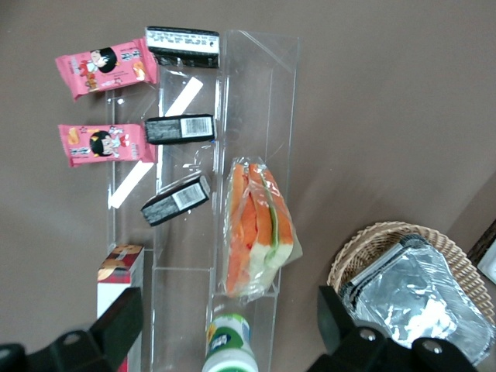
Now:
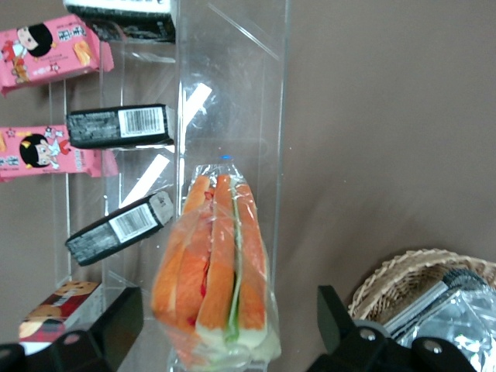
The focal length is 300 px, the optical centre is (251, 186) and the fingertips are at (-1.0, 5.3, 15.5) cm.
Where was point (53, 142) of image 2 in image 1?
[115, 137]
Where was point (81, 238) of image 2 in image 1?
[152, 206]
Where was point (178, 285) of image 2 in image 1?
[243, 225]
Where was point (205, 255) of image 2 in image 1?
[254, 210]
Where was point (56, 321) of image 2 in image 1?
[123, 269]
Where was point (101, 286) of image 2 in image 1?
[143, 248]
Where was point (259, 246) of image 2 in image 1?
[283, 206]
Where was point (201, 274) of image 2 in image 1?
[254, 220]
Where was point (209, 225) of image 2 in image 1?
[252, 194]
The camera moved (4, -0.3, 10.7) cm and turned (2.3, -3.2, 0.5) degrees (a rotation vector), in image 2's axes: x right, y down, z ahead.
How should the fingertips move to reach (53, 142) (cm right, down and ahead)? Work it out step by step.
In image 1: (115, 137)
Lens distortion: small
With the camera's turn undone = (115, 137) rotated by (-2.3, 3.2, -0.5) degrees = (135, 151)
Disparity in x = 135 − 53 = 82 px
Pixels from centre = 135 − 251 = -116 px
Depth = (focal length × move right − pixels from centre × move ahead) / disparity = (300 × 4 − (-116) × 10.7) / 82 = (1200 − (-1241.2)) / 82 = 2441.2 / 82 = 29.8 cm
Right of the camera ≈ -20.0 cm
Down from the camera ≈ -4.4 cm
From the fingertips = (right, down, depth) − fingertips = (-20.0, -4.4, 29.8) − (-1.0, 5.3, 15.5) = (-19.0, -9.7, 14.3) cm
Between the fingers? no
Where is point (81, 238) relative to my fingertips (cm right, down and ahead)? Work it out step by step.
In image 1: (152, 206)
Lens distortion: small
With the camera's turn undone = (152, 206) rotated by (-2.3, 3.2, -0.5) degrees = (170, 218)
Disparity in x = 170 − 81 = 89 px
Pixels from centre = 170 − 251 = -81 px
Depth = (focal length × move right − pixels from centre × move ahead) / disparity = (300 × 4 − (-81) × 10.7) / 89 = (1200 − (-866.7)) / 89 = 2066.7 / 89 = 23.2 cm
Right of the camera = (x − centre x) × depth / focal length = (81 − 251) × 23.2 / 300 = -13.1 cm
Down from the camera = (y − centre y) × depth / focal length = (238 − 186) × 23.2 / 300 = 4.0 cm
From the fingertips = (right, down, depth) − fingertips = (-13.1, 4.0, 23.2) − (-1.0, 5.3, 15.5) = (-12.1, -1.3, 7.7) cm
Between the fingers? no
